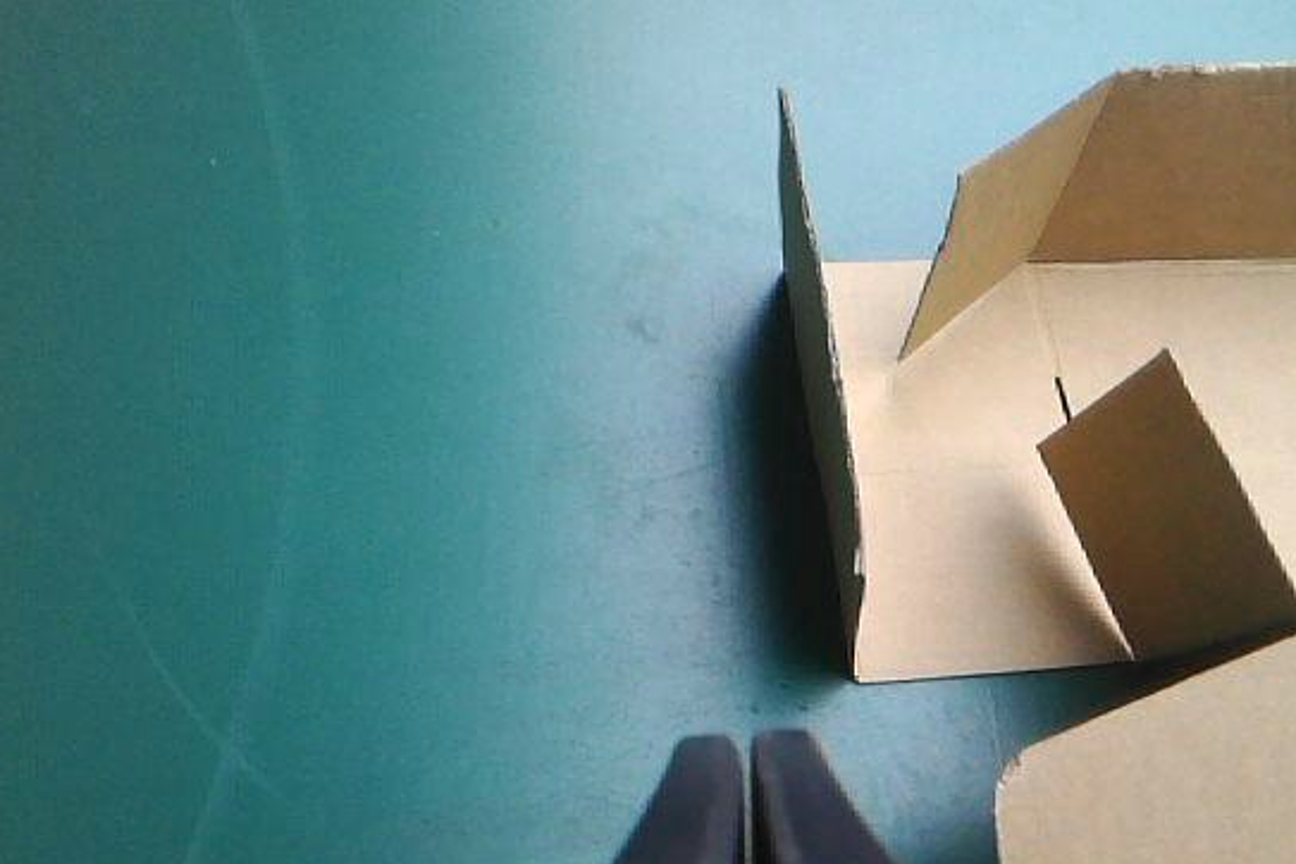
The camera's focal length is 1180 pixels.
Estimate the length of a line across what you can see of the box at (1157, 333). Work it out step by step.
True size ≈ 19.8 cm
Edge pixels: (1139, 73), (1179, 650)
Apparent size = √((1179 - 1139)² + (650 - 73)²) = 578 px
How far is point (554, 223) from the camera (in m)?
0.469
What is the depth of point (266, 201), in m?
0.453
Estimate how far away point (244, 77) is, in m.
0.474
